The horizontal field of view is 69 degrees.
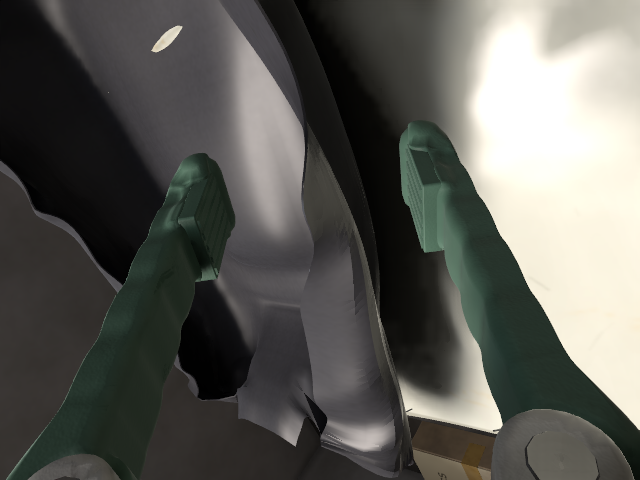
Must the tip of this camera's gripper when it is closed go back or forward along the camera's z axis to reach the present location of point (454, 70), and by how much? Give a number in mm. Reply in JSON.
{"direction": "forward", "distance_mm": 59}

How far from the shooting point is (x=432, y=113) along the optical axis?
0.834 feet

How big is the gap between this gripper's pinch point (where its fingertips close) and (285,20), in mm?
98

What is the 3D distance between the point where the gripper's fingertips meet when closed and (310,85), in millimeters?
79

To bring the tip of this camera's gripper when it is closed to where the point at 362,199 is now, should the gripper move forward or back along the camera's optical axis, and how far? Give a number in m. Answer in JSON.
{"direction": "forward", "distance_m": 0.107}

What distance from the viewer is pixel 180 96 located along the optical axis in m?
0.356

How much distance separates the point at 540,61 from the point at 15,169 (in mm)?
426

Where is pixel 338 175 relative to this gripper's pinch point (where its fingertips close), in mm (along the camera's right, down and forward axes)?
(13, -13, 79)

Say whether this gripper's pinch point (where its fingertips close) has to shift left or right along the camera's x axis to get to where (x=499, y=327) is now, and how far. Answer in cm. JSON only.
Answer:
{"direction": "right", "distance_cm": 3.8}

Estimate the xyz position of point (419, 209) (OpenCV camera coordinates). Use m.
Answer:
(0.031, -0.010, 0.146)

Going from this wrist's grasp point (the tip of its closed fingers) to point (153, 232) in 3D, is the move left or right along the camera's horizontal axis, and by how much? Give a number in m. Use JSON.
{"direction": "left", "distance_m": 0.048}

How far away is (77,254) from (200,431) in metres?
0.927

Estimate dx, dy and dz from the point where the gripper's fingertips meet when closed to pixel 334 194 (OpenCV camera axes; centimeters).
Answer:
(0.9, 0.2, 3.4)

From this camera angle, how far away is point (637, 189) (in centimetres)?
21.7

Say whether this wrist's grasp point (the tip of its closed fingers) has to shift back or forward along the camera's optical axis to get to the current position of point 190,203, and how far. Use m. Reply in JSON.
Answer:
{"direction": "back", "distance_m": 0.027}

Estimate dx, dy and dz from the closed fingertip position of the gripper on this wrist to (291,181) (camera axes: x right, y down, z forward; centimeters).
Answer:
(-1.8, -2.0, 16.3)

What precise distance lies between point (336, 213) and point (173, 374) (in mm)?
1956

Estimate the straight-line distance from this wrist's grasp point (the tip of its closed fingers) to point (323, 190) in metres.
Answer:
0.025

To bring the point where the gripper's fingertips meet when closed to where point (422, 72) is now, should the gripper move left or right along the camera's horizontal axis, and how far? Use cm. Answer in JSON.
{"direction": "right", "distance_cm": 5.6}

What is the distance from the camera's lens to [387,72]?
0.256 metres
